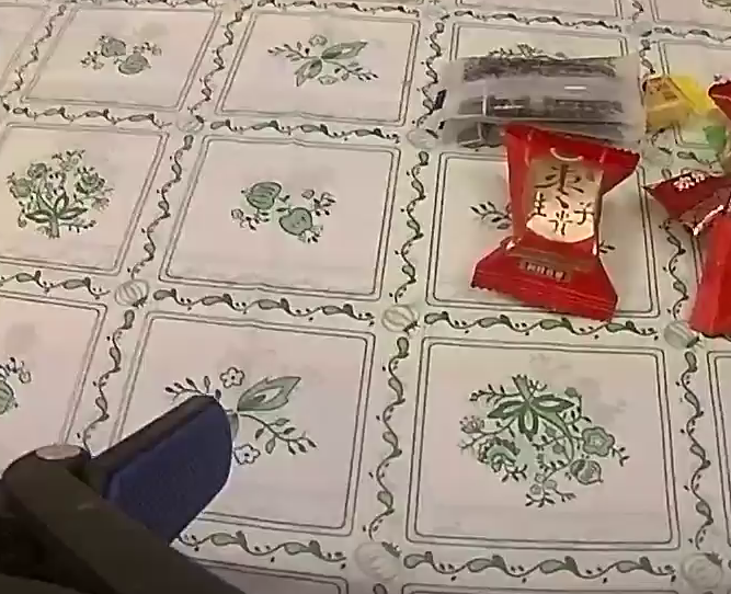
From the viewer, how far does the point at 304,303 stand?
294mm

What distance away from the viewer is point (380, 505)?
25.1 centimetres

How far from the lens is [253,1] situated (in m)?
0.39

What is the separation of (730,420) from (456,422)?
93 mm

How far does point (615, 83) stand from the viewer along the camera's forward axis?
31.2 centimetres

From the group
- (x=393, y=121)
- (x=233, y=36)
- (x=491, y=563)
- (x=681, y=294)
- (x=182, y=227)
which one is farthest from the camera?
(x=233, y=36)

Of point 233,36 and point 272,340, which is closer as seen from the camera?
point 272,340

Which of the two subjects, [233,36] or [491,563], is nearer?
[491,563]

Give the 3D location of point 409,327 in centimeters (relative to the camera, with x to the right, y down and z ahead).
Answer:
(1.5, 1.0, 28.7)

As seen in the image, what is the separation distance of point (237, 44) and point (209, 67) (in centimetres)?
1.9

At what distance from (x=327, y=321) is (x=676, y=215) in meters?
0.14

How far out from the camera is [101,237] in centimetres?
31.4

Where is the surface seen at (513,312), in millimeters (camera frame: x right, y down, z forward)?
(52, 6, 287)

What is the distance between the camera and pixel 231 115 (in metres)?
0.35

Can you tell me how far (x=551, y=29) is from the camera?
14.63 inches

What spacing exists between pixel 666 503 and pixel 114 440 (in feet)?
0.60

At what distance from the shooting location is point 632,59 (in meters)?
0.32

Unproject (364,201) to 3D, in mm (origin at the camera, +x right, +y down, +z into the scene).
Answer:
(-1, -37, 318)

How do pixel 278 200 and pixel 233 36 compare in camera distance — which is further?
pixel 233 36

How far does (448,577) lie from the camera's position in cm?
23.7

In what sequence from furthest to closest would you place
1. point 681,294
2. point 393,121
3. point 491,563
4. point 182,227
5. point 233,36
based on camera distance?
1. point 233,36
2. point 393,121
3. point 182,227
4. point 681,294
5. point 491,563

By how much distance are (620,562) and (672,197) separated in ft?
0.47

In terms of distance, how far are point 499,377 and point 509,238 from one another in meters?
0.05
